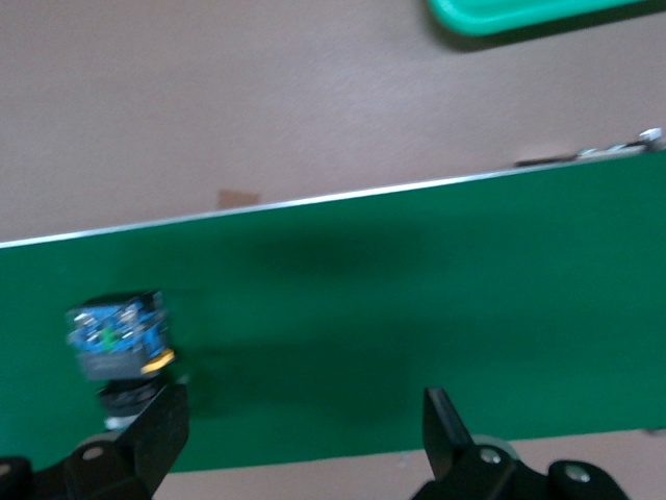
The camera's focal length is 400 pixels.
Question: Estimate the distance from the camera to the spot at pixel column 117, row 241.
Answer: roughly 21.3 cm

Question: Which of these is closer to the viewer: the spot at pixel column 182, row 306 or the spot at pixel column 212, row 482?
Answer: the spot at pixel column 182, row 306

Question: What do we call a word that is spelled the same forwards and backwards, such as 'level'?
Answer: A word that reads the same in both directions is called a palindrome.

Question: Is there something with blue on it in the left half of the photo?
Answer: Yes, there is

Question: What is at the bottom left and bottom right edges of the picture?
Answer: Black gripper fingers

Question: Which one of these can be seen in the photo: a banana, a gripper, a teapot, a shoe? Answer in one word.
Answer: Gripper

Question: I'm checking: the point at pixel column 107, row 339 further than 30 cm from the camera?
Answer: no

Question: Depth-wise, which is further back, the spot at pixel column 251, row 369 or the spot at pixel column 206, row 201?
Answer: the spot at pixel column 206, row 201

